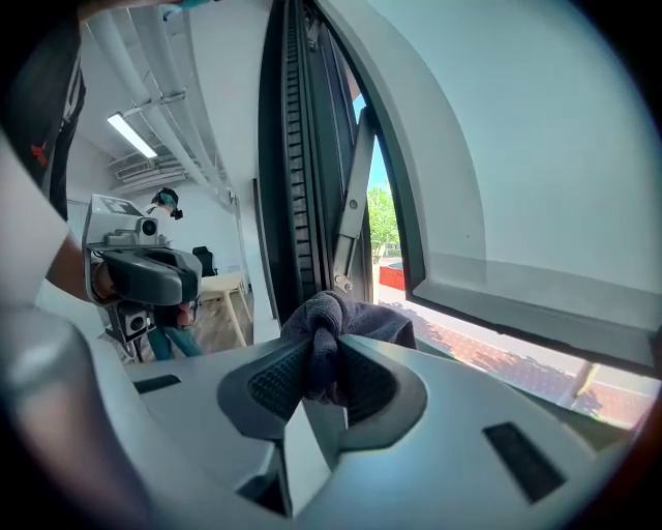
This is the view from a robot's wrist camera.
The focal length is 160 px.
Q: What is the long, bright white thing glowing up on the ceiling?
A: It's a ceiling light.
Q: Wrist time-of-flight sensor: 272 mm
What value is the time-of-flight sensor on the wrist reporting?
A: 272 mm
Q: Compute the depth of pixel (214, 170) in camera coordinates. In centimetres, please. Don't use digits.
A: two hundred three centimetres
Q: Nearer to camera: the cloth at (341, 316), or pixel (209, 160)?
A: the cloth at (341, 316)
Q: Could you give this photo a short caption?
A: Gripper holding a cloth by an open window
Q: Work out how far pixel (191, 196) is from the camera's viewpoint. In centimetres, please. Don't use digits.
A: two hundred sixty-three centimetres
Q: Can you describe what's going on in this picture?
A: A gripper is pinching a dark piece of fabric beside an open window with a dark frame, with greenery and brick paving outside. To the left is a white room with exposed ceiling ducts, where a person wearing something on their head stands in the background. Closer on the left, someone's hand is holding another grey device.
